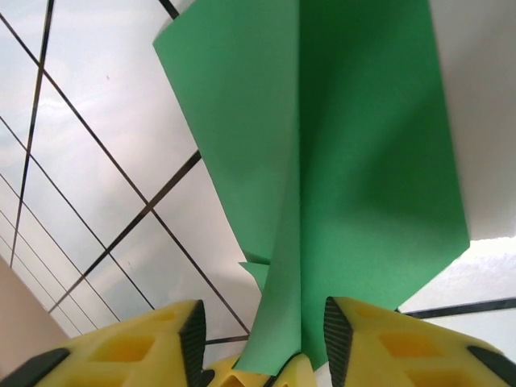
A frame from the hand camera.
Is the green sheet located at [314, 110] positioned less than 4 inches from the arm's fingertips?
yes
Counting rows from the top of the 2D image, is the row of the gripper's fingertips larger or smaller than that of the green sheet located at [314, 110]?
larger
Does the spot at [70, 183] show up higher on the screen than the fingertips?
yes
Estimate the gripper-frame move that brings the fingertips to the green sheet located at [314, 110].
right by 0.6 inches / up by 2.0 inches / forward by 1.4 inches
